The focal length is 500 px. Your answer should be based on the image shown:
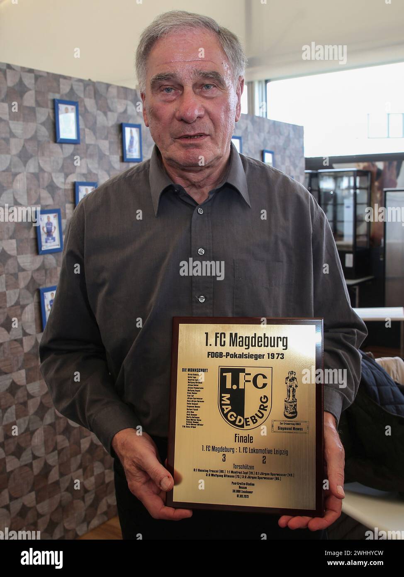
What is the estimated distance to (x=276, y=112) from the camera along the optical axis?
7.86m

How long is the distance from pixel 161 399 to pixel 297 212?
2.04ft

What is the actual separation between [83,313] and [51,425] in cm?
168

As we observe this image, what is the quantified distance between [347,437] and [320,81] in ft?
21.1

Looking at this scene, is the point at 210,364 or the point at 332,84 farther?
the point at 332,84

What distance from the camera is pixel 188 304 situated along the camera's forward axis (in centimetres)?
130

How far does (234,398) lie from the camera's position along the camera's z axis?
3.67 ft

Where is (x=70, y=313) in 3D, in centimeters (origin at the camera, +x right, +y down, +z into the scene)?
(-37, 7, 139)

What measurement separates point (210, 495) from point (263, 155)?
4.05 meters

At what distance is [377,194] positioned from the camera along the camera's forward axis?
24.6ft

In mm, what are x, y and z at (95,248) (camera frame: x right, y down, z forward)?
(-288, -108, 1338)

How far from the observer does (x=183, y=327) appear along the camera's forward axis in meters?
1.13

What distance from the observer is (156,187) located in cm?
131

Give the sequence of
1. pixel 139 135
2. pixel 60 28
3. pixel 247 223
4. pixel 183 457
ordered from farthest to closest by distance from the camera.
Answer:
1. pixel 60 28
2. pixel 139 135
3. pixel 247 223
4. pixel 183 457

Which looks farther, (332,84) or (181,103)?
(332,84)

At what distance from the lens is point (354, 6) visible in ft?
19.0

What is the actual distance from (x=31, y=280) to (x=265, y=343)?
1.90 m

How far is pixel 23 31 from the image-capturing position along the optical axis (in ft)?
23.8

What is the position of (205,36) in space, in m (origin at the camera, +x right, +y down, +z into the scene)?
(0.01, -0.63, 1.24)

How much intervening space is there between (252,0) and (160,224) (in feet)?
19.8

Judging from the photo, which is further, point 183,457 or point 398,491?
point 398,491

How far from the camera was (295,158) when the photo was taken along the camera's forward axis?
5301 millimetres

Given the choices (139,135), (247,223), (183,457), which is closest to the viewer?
(183,457)
